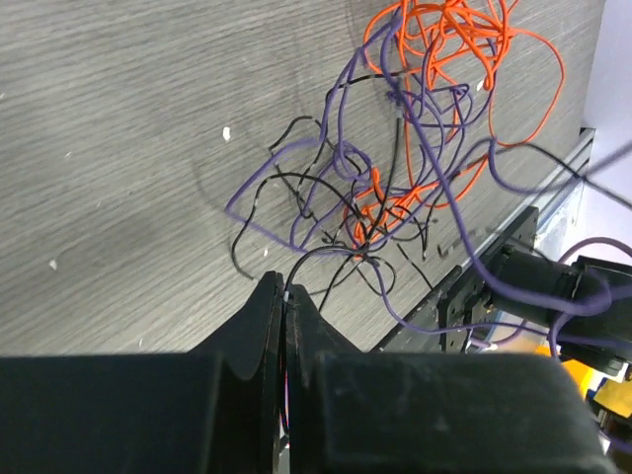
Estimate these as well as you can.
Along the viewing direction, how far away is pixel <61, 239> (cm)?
About 14 cm.
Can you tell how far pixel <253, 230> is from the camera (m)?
About 0.20 m.
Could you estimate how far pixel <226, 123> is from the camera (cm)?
About 17 cm.
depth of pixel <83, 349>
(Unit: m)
About 0.15 m.
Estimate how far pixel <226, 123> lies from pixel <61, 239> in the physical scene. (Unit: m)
About 0.08 m.
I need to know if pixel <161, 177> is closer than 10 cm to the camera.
No.
